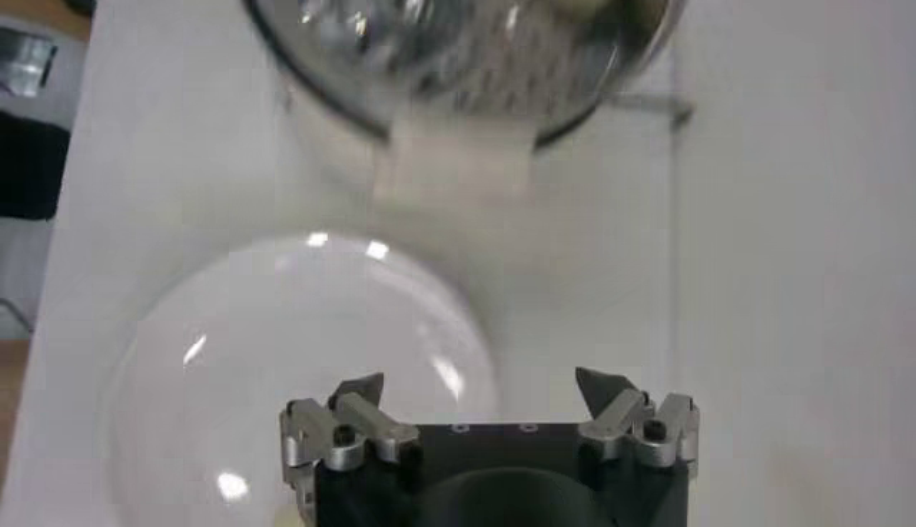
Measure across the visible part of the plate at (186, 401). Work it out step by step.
Physical size ≈ 28.8 cm
Edges: (117, 449), (451, 293)
Apparent size = √((451 - 117)² + (449 - 293)²) = 369 px
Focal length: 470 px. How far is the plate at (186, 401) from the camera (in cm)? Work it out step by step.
Depth = focal length · physical size / apparent size = 470 · 28.8 / 369 = 36.7 cm
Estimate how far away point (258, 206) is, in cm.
42.1
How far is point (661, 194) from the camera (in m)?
0.529
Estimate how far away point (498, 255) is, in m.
0.474
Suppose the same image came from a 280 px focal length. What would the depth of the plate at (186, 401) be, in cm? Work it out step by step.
Depth = focal length · physical size / apparent size = 280 · 28.8 / 369 = 21.9 cm
